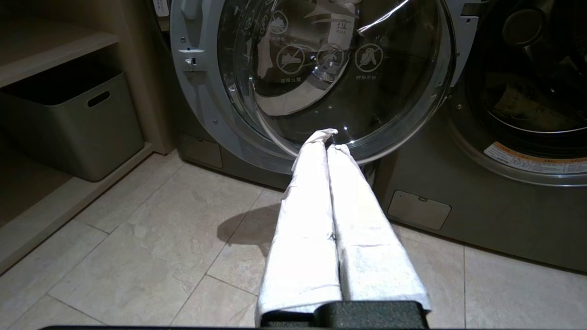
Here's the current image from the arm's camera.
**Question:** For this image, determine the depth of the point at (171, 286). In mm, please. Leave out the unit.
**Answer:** 819

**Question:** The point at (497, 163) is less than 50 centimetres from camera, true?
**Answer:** no

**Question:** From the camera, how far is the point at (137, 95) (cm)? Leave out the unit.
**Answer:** 104.7

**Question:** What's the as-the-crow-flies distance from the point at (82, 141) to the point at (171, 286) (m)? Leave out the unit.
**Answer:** 0.519

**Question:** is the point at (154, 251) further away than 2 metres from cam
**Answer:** no

